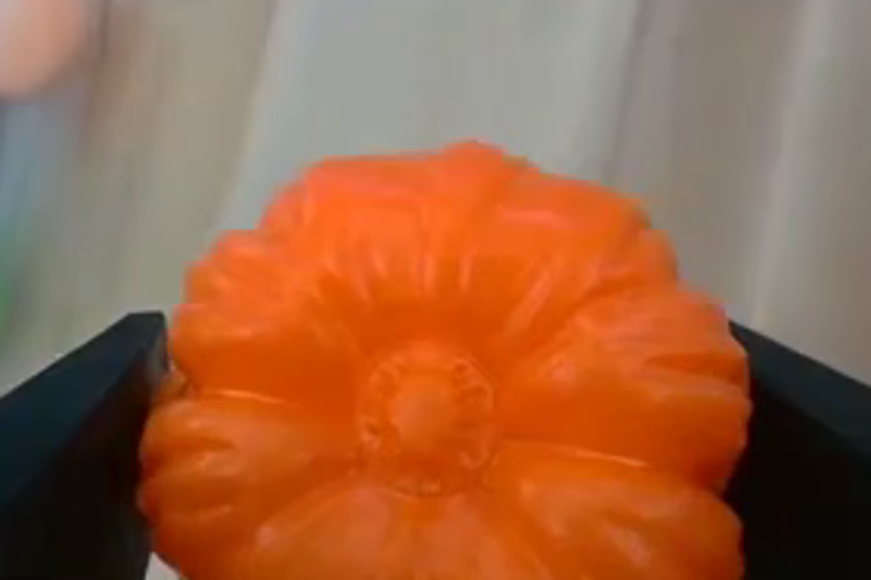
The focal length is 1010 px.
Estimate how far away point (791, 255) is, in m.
0.21
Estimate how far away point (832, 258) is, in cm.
20.6
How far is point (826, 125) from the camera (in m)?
0.21
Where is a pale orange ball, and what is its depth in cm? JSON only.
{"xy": [32, 1], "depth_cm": 26.9}
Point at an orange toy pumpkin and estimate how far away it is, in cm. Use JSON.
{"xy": [444, 432], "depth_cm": 7.4}
